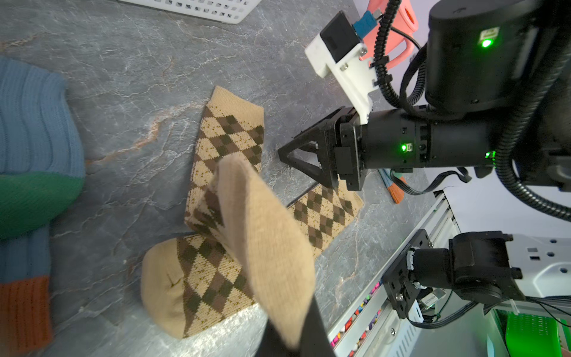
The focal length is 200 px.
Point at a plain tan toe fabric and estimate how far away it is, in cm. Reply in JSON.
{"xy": [161, 278], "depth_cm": 16.6}
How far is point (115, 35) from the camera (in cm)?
20.0
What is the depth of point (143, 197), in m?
0.178
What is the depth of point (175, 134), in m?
0.208
